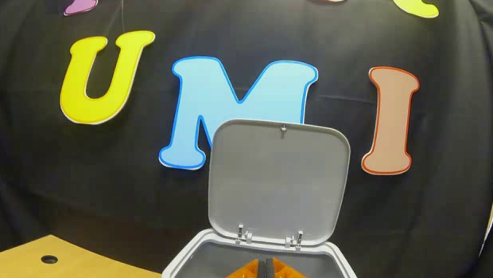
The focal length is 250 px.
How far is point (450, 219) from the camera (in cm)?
53.7
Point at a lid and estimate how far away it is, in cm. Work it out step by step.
Pixel: (281, 160)
Opposite edges: (209, 176), (344, 189)
Apparent size = √((344 − 209)² + (189 − 176)²) = 136 px
Physical size ≈ 18.6 cm
Distance from the camera = focal length × physical size ÷ apparent size = 250 × 18.6 ÷ 136 = 34.2 cm
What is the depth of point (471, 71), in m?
0.510
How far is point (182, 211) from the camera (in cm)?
57.1
